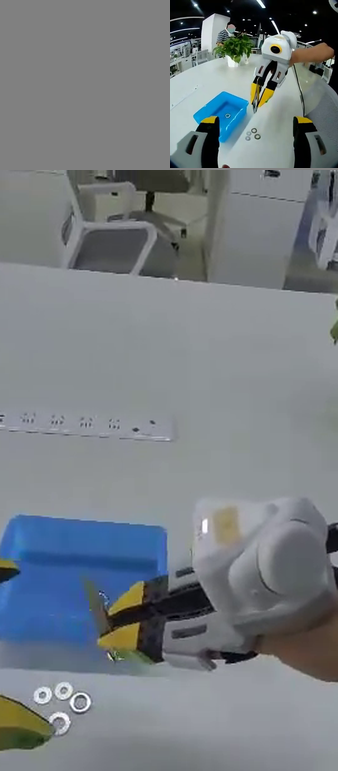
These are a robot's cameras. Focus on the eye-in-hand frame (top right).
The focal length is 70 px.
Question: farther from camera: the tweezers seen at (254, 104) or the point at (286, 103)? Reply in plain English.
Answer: I'd go with the point at (286, 103).

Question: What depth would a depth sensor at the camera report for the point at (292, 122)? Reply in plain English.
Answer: Around 22.5cm.

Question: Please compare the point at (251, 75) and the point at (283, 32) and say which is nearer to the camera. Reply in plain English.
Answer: The point at (283, 32) is closest.

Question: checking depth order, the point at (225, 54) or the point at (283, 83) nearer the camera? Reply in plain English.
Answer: the point at (283, 83)

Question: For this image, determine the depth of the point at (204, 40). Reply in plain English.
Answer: Depth: 234.6cm.

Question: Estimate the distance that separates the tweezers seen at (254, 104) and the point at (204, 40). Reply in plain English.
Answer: Roughly 374.2cm in a straight line.

